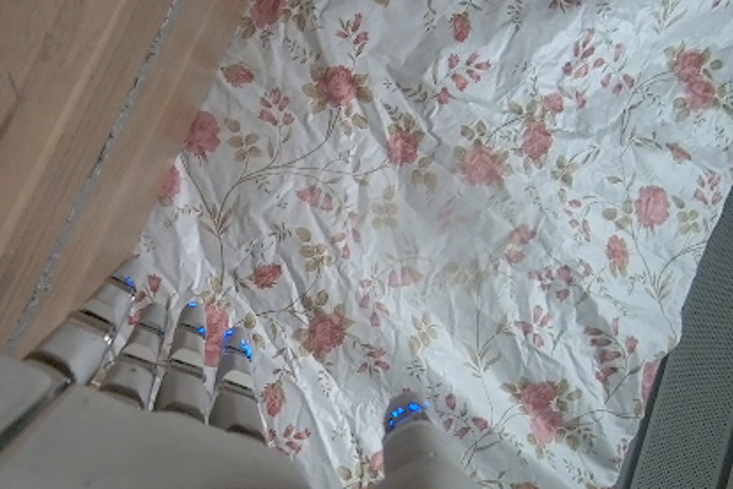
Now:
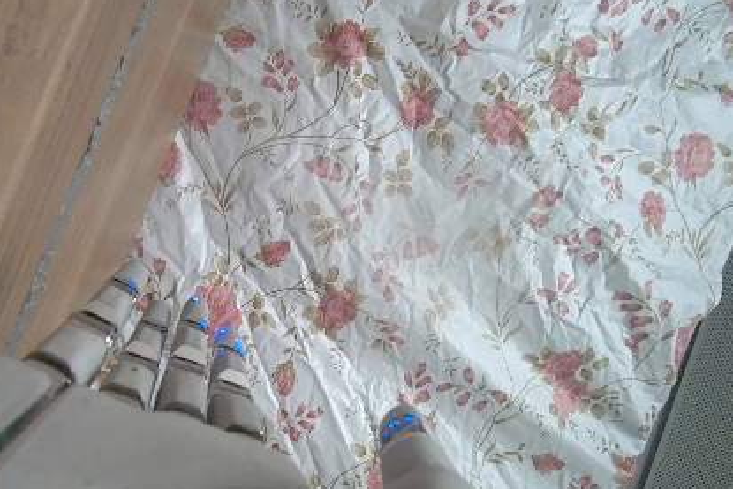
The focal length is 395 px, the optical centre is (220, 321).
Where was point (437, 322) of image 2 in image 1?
[420, 348]
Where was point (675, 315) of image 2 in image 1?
[641, 351]
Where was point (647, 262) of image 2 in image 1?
[614, 300]
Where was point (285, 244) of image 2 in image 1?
[277, 267]
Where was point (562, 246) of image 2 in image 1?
[536, 281]
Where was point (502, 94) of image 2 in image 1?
[479, 139]
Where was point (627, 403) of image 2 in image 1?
[600, 434]
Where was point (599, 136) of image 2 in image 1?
[567, 183]
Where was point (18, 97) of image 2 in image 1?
[46, 101]
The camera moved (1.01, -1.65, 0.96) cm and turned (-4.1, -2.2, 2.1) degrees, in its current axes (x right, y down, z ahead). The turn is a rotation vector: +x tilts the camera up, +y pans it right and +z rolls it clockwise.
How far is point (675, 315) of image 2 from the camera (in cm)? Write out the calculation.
In image 1: (641, 351)
Lens distortion: small
Corrected for the turn = (641, 351) rotated by (4.1, 2.2, -2.1) degrees = (674, 307)
Disparity in y = 307 − 315 = -8 px, too small to triangulate
Depth ≈ 56.4 cm
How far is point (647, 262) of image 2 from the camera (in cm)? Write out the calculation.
In image 1: (614, 300)
Lens distortion: small
Corrected for the turn = (614, 300) rotated by (4.1, 2.2, -2.1) degrees = (647, 255)
Disparity in y = 255 − 262 = -7 px, too small to triangulate
Depth ≈ 56.5 cm
